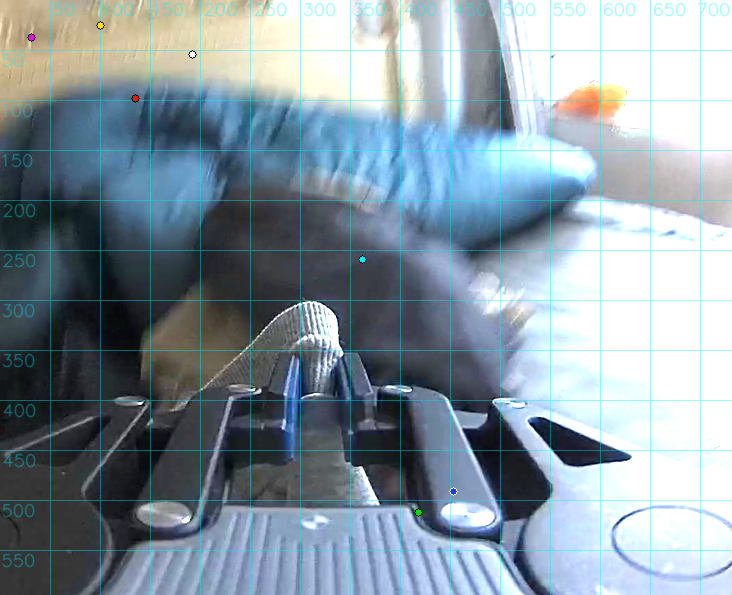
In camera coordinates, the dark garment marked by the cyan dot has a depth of 59.4 centimetres.
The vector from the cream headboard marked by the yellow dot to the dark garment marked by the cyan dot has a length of 87.0 centimetres.
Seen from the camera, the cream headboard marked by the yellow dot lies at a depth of 91.8 centimetres.
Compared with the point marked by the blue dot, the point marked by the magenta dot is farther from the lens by 74.4 centimetres.
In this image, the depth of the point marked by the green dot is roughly 6.4 centimetres.
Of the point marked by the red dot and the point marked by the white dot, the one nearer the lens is the point marked by the red dot.
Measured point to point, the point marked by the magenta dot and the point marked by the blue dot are 117.4 centimetres apart.
